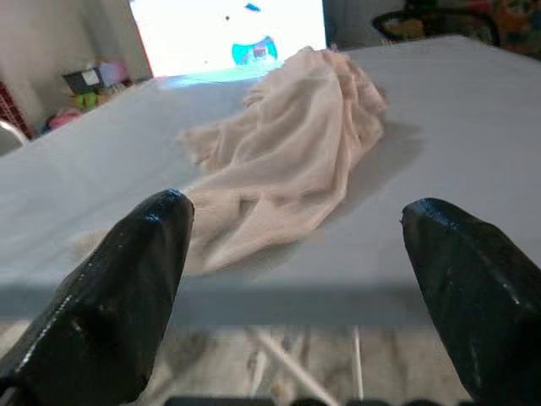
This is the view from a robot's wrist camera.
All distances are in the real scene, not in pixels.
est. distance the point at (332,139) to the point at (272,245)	9.7 centimetres
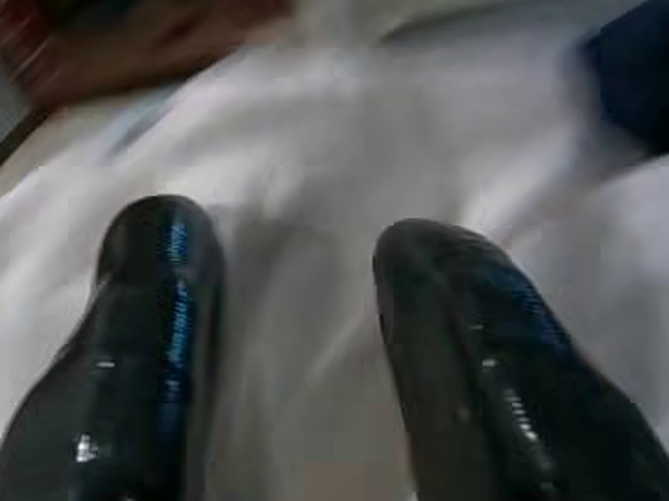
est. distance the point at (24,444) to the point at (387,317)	4.5 centimetres
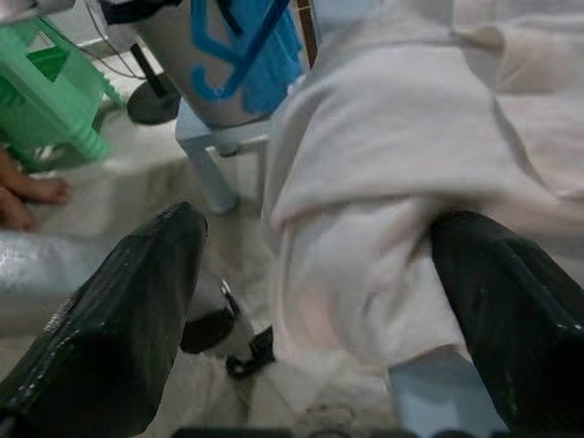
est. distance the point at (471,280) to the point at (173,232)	6.5 centimetres
